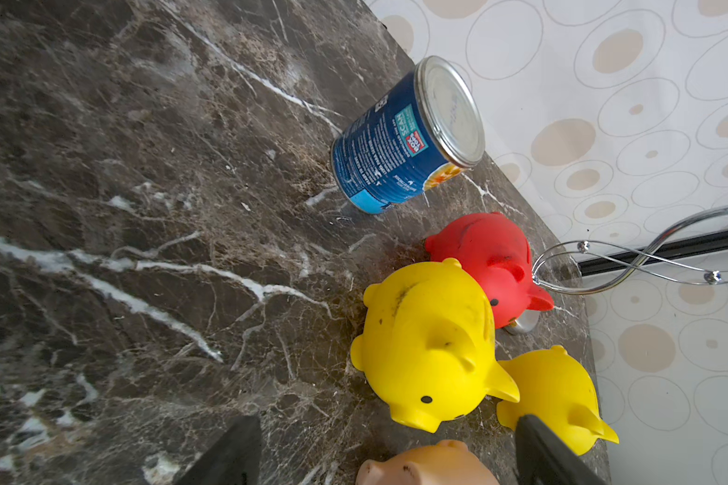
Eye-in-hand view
Operator: I need to center on the large yellow piggy bank located at (422, 352). Shift left or right? Tell me briefly.
Robot: Should be right.
Operator: Measure how far the blue-labelled tin can located at (416, 141) is from the gripper's fingertips. Tell me briefly.
Robot: roughly 18.8 cm
Operator: How far must you still advance to be level with the large yellow piggy bank located at (422, 352)? Tell me briefly.
Robot: The large yellow piggy bank located at (422, 352): 9.0 cm.
